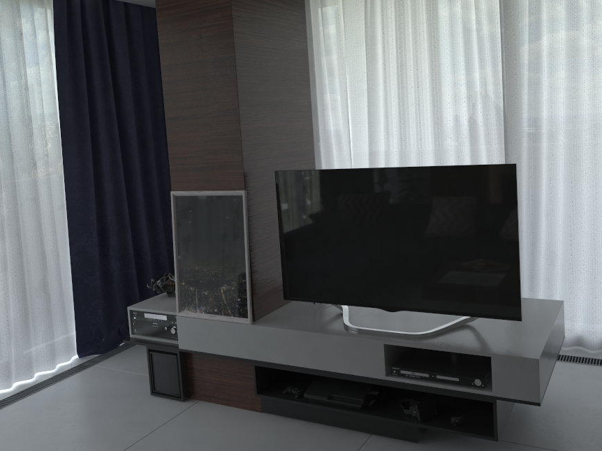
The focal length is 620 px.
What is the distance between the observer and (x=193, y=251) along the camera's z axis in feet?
11.2

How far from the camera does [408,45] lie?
4.19m

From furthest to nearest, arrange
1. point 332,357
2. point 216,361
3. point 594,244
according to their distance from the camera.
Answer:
point 594,244 > point 216,361 > point 332,357

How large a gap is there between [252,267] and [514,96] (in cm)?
200

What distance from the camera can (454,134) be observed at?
4.14 m

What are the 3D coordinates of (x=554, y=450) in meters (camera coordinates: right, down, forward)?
(1.13, 1.00, 2.83)

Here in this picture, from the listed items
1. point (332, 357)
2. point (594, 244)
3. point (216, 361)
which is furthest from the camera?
point (594, 244)

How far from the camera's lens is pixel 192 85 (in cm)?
325

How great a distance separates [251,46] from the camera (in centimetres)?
321

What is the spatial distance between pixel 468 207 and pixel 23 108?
9.36 feet

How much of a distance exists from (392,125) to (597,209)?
4.71ft

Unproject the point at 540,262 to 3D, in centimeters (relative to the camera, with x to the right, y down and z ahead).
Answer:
(154, 24, 399)

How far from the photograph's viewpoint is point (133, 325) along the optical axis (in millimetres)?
3767

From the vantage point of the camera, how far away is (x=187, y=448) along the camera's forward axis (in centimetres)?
306

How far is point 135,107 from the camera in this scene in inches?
190

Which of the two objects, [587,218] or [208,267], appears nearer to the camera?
[208,267]

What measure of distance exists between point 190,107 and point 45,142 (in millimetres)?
1370

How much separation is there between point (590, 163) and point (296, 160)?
1785 millimetres

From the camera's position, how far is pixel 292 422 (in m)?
3.25

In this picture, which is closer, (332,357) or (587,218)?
(332,357)

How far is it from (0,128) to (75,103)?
1.99ft

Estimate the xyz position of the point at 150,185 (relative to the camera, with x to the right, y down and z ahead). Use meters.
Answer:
(-1.21, -0.32, 4.93)

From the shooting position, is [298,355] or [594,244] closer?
[298,355]
